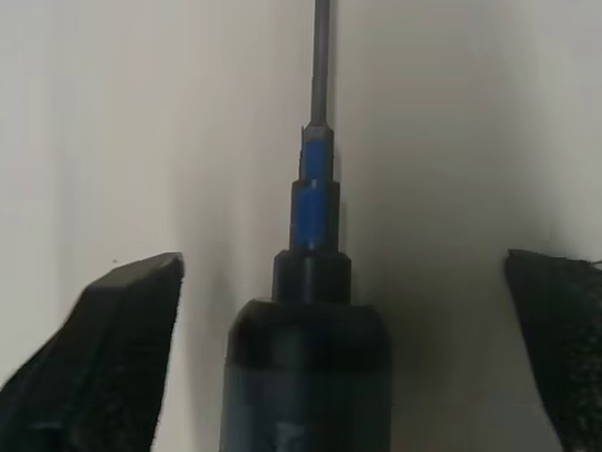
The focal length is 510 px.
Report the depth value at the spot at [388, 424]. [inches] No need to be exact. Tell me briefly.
Somewhere near 3 inches.
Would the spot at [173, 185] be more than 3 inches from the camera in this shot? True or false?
True
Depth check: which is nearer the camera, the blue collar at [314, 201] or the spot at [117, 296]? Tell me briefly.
The spot at [117, 296].
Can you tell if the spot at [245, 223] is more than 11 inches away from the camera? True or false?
False
